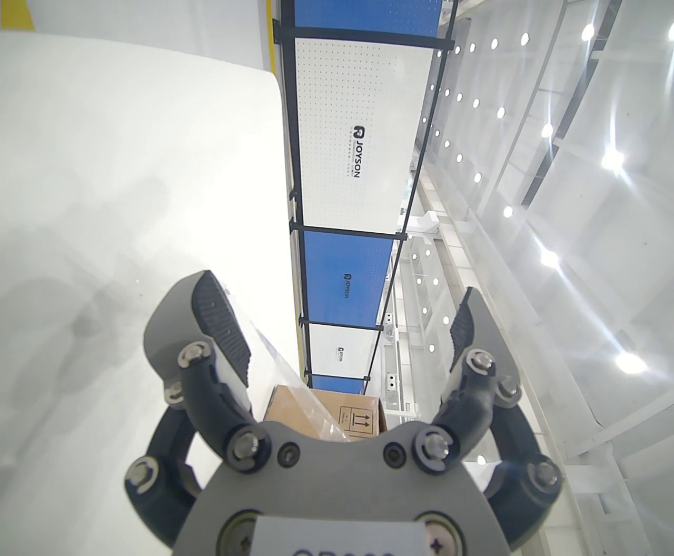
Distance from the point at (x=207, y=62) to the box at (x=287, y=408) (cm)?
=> Around 38.6 cm
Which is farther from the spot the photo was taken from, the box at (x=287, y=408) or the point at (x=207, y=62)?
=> The box at (x=287, y=408)
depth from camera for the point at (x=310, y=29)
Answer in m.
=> Around 1.545 m
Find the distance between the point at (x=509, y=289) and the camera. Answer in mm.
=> Around 8550 mm
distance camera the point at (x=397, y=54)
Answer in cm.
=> Around 159.1 cm
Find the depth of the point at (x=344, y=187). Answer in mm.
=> Around 2254 mm
